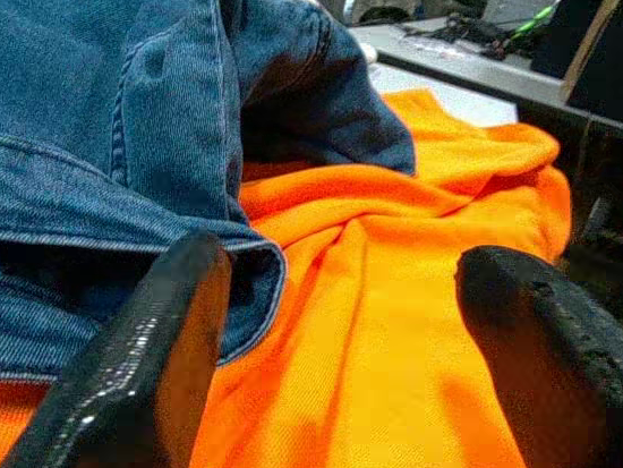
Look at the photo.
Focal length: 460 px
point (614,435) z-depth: 6 cm.
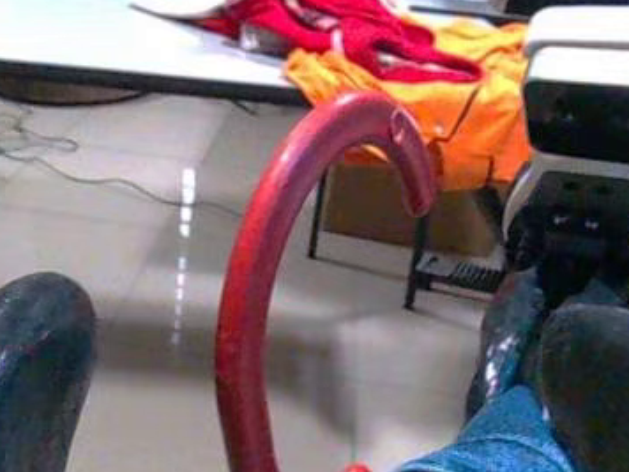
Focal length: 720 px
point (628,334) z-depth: 9 cm.
